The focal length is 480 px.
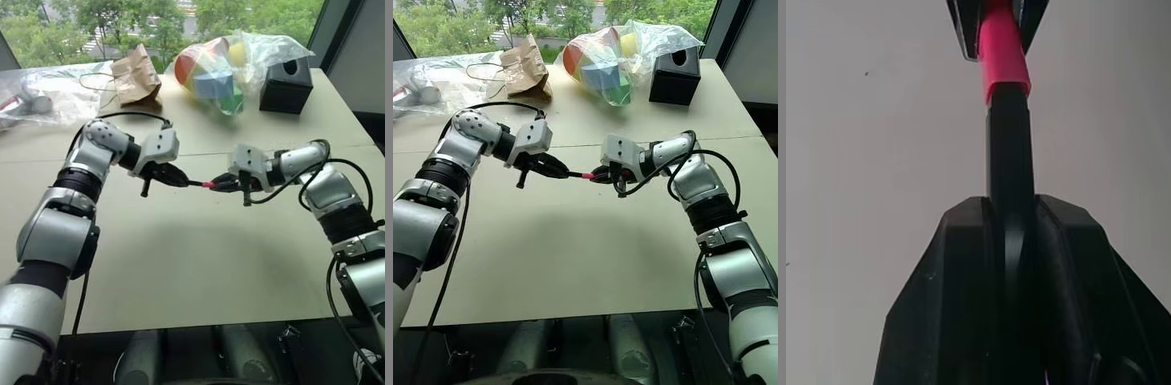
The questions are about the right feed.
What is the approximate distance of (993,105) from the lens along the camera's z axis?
0.104 m

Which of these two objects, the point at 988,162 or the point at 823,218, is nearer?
the point at 988,162

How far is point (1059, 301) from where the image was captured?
0.071 metres

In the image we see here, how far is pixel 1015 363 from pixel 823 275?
98 millimetres

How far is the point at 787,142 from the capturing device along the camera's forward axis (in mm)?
175

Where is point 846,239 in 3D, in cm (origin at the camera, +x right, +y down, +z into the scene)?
(-4.5, 1.6, 16.0)

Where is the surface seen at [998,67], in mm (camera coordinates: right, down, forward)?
(5, -29, 109)

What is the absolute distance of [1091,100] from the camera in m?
0.164

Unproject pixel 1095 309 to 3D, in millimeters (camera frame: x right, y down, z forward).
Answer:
(15, 15, 64)

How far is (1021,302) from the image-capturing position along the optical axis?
0.263ft

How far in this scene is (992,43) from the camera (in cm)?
11.2

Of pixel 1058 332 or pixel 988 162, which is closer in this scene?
pixel 1058 332

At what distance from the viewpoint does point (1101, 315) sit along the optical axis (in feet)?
0.207

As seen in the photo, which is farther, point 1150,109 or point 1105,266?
point 1150,109

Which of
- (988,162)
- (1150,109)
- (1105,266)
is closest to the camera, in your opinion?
(1105,266)

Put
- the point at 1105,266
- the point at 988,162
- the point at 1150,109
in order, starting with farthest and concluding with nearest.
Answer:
1. the point at 1150,109
2. the point at 988,162
3. the point at 1105,266

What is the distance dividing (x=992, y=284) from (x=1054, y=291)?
12 mm

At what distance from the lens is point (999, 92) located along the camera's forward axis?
106mm

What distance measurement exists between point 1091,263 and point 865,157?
11.8cm

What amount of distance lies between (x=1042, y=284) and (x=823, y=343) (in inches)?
3.81

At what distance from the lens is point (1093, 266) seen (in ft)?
0.228

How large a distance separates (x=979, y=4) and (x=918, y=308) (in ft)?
0.251
